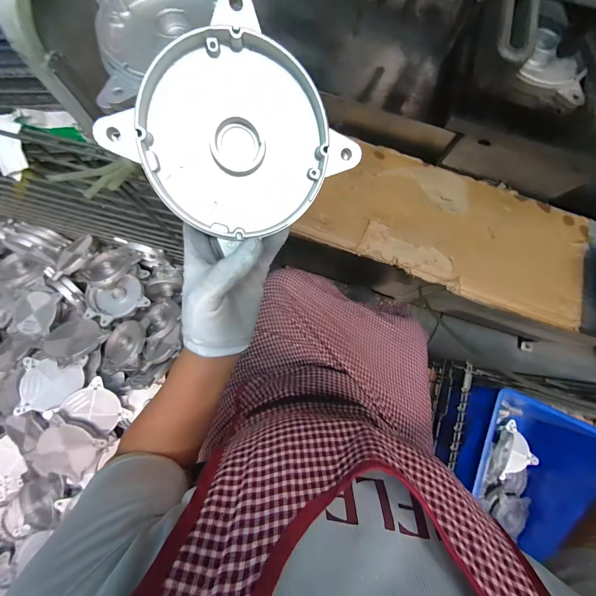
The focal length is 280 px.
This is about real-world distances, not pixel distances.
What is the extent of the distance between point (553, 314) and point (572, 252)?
11.6 centimetres

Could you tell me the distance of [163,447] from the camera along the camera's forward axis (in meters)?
0.292

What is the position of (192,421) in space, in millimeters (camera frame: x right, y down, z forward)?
(-112, 131, 301)

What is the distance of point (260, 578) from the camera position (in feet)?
0.520

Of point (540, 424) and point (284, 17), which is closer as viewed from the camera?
point (284, 17)

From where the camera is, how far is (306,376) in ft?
1.541

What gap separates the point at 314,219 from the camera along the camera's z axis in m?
0.462

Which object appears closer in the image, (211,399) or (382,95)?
(211,399)

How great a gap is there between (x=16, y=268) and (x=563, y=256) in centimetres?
147.6

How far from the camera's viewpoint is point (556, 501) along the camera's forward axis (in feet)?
3.206

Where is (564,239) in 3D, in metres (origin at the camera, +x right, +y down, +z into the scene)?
(0.455, -0.100, 0.484)

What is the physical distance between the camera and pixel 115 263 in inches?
34.63

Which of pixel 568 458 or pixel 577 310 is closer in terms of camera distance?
pixel 577 310

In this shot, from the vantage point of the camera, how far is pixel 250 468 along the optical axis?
22.3cm

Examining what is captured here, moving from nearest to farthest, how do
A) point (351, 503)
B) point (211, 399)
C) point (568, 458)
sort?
point (351, 503) < point (211, 399) < point (568, 458)

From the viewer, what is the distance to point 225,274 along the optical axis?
0.225 meters

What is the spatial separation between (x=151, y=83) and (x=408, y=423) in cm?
57.1

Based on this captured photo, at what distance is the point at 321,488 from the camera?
0.700ft

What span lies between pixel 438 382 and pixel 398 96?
764mm

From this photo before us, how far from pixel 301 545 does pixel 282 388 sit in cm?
25.5

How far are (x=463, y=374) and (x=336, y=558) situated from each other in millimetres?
731

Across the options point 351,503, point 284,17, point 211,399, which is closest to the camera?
point 351,503

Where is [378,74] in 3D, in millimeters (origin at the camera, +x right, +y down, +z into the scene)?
(128, -356, 452)
